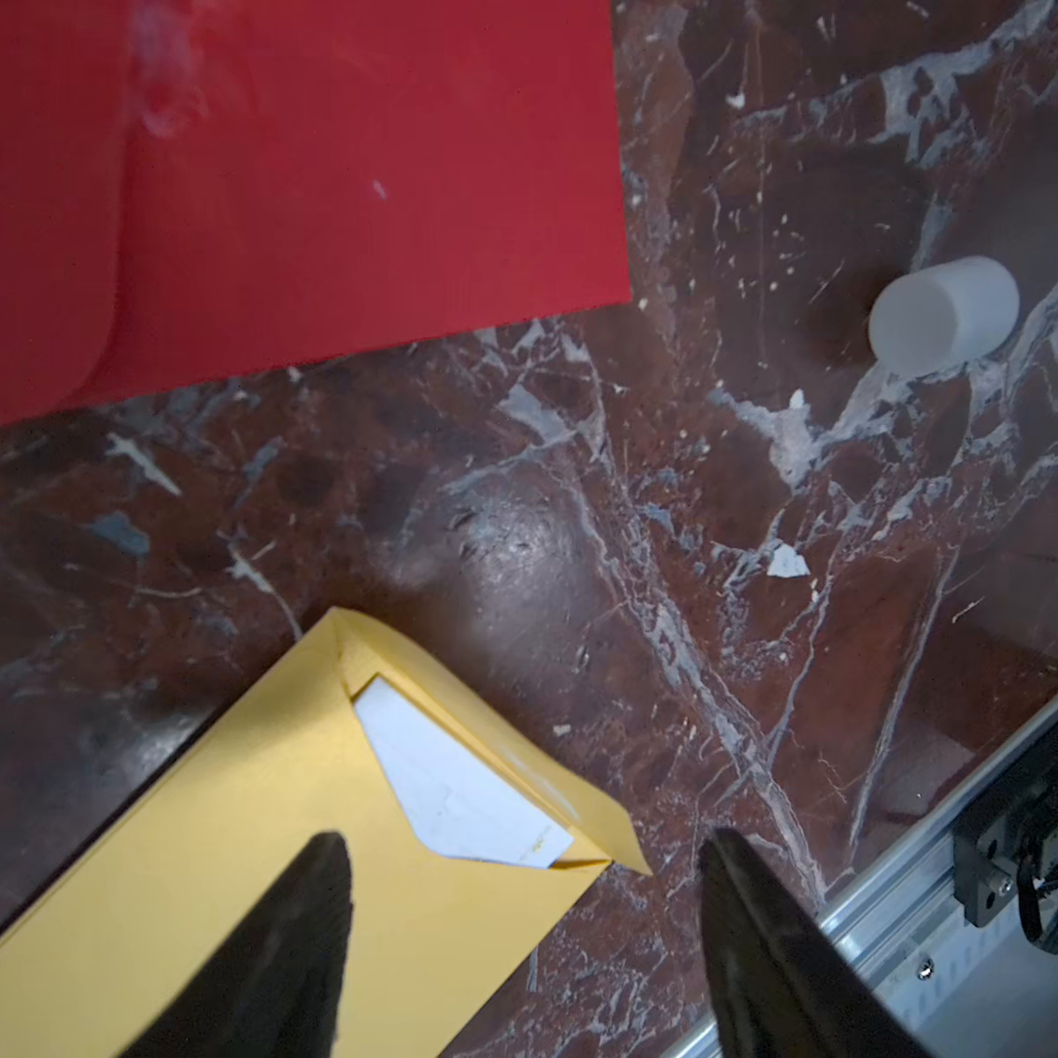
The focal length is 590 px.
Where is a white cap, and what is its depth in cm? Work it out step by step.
Location: (943, 317)
Edges: (928, 268), (959, 363)
Span in pixels = √((959 − 928)² + (363 − 268)²) = 100 px
Actual span ≈ 2.2 cm
Depth = focal length × actual span / span in pixels = 590 × 2.2 / 100 = 13.0 cm
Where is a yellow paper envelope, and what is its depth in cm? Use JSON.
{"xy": [73, 982], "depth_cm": 11.3}
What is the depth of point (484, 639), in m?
0.13
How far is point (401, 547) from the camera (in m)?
0.12
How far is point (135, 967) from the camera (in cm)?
11.8
